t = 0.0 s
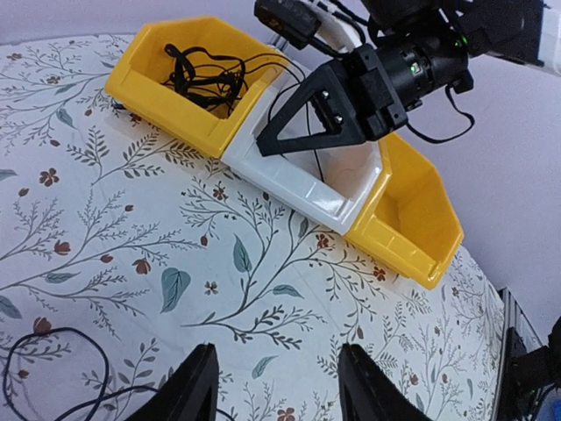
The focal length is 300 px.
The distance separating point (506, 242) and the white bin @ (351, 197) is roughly 447mm.
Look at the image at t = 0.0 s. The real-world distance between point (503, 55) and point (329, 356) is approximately 277mm.
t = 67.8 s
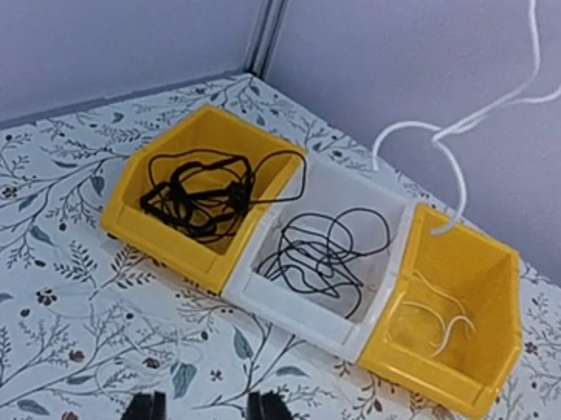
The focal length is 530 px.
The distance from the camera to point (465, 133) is 702mm.
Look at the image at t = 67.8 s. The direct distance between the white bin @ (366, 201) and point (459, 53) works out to 291mm.
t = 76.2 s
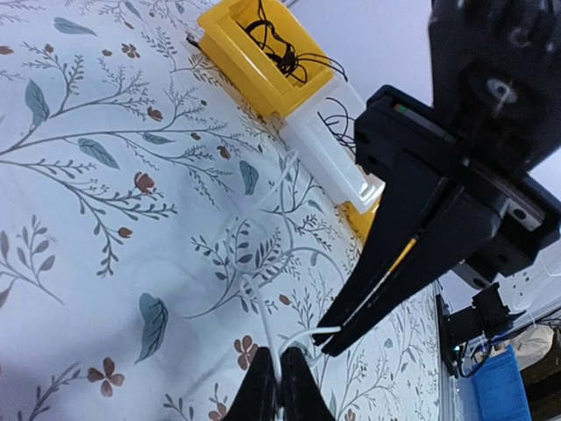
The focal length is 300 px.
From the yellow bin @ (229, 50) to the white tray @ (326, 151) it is 124mm.
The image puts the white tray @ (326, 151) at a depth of 266mm.
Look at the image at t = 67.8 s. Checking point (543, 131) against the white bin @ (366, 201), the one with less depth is the white bin @ (366, 201).
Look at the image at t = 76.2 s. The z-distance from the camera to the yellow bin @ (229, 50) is 230mm.
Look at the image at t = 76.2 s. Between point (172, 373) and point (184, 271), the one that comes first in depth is point (172, 373).
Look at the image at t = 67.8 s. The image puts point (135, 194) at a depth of 450mm.
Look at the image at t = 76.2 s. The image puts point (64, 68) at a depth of 119mm.
